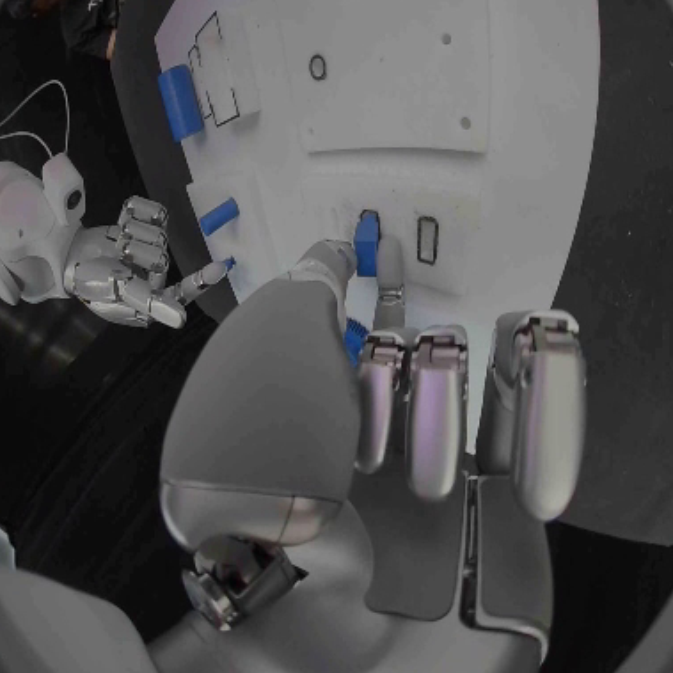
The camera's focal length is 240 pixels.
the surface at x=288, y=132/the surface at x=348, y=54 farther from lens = surface at x=288, y=132
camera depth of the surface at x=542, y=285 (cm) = 10.0
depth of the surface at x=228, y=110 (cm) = 13.4
